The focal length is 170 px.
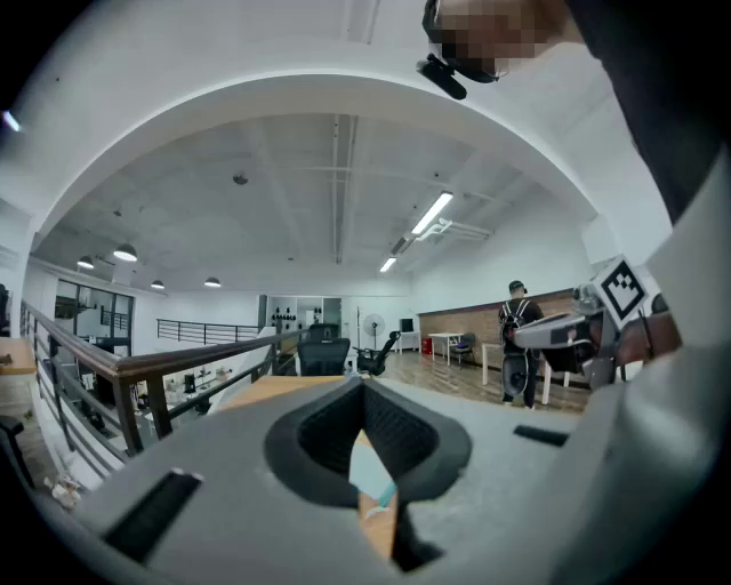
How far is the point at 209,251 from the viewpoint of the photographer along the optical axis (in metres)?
4.148

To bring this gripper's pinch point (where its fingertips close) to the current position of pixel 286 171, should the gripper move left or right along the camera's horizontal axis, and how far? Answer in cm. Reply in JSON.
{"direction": "left", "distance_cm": 123.8}

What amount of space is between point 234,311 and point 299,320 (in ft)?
7.327

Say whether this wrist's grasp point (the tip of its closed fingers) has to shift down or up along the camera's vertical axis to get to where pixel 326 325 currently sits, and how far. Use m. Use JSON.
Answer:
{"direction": "down", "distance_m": 0.238}

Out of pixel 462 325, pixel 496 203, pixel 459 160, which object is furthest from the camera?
pixel 462 325

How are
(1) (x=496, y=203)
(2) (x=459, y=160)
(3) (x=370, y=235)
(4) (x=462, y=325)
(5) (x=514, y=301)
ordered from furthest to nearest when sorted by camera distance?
1. (3) (x=370, y=235)
2. (4) (x=462, y=325)
3. (1) (x=496, y=203)
4. (2) (x=459, y=160)
5. (5) (x=514, y=301)

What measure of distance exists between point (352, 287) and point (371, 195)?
3.358 m

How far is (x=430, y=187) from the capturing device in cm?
265.7

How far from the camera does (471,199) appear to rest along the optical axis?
8.970ft

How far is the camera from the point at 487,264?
3.087 m

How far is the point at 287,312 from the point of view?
5976 millimetres

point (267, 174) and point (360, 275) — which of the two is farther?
point (360, 275)

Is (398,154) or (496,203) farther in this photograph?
(496,203)

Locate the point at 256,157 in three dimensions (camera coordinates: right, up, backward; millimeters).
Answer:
(-1542, 1970, -1870)

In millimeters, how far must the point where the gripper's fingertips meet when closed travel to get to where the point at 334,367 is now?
1698

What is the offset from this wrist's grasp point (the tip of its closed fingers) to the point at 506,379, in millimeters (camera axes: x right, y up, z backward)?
(1508, -867, -1288)

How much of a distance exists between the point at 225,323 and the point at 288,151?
529.3cm

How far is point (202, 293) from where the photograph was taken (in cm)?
442.6

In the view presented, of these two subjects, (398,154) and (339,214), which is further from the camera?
(339,214)

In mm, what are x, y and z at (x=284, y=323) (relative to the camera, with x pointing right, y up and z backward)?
(-2855, -1131, -5936)

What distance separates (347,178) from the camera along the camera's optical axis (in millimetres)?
2447

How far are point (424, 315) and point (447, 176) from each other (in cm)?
413.6

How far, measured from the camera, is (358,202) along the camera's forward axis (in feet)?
10.245

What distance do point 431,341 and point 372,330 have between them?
6.388ft

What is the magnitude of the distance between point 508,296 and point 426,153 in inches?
109.19

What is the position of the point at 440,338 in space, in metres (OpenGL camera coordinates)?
(2.156, -1.282, -4.502)

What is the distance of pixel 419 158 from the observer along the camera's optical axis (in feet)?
6.769
